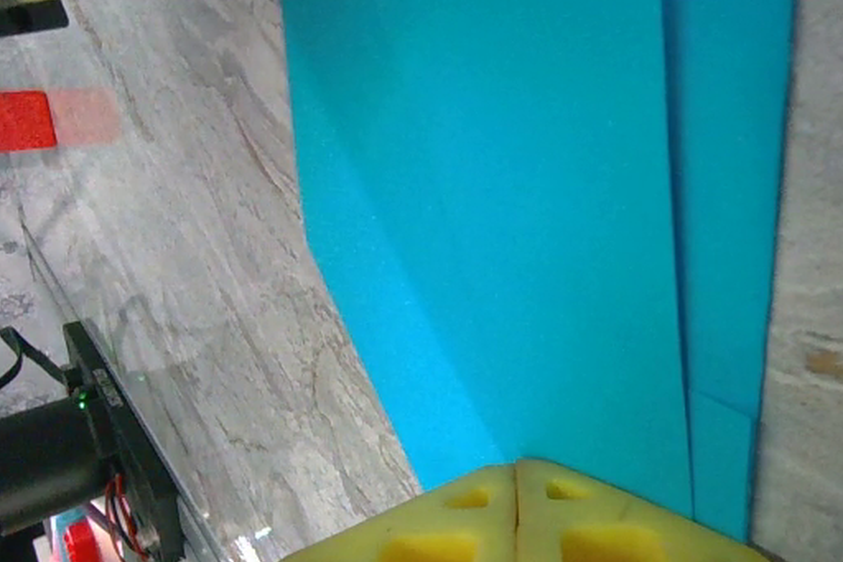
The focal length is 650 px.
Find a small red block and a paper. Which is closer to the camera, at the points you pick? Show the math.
Small red block: at (17, 121), depth: about 32.8 cm
Paper: at (511, 187), depth: about 8.2 cm
Compare the depths: 8.2 < 32.8
Closer: paper
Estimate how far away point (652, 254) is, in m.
0.068
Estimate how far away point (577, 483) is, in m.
0.082
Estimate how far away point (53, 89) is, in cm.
32.0
